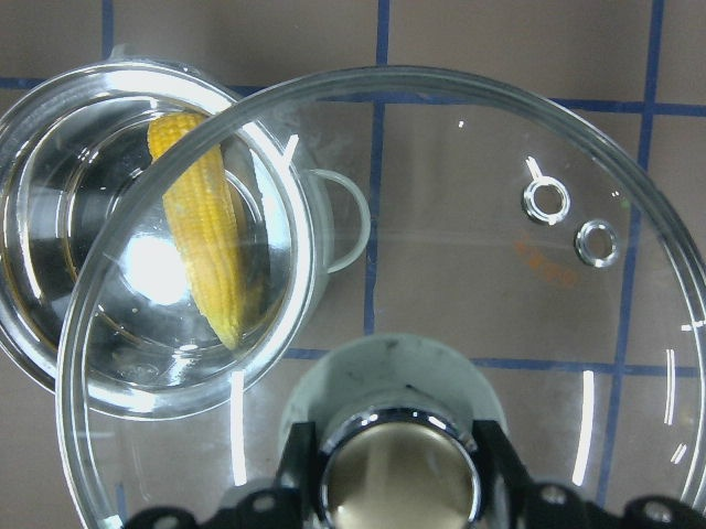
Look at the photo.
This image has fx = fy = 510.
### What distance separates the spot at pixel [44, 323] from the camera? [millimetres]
It's 374 mm away.

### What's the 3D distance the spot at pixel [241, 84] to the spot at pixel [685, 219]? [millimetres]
It's about 418 mm.

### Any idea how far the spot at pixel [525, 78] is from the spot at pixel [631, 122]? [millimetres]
102 mm or so.

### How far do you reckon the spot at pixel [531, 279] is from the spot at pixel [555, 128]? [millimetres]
About 309 mm, straight-line.

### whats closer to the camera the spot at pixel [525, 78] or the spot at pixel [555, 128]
The spot at pixel [555, 128], I think.

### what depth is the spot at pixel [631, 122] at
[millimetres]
It's 453 mm away.

